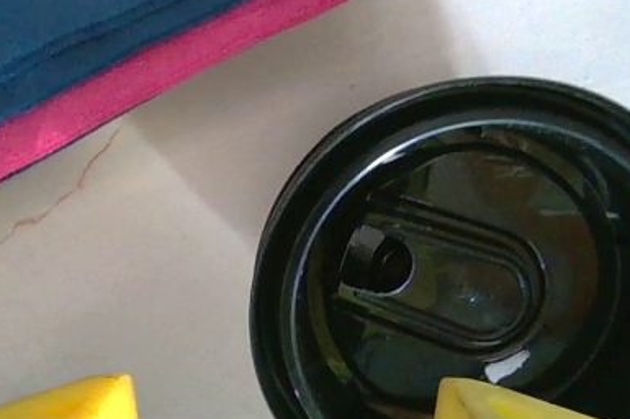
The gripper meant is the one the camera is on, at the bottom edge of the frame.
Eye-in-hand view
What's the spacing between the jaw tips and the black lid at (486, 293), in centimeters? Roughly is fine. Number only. 6
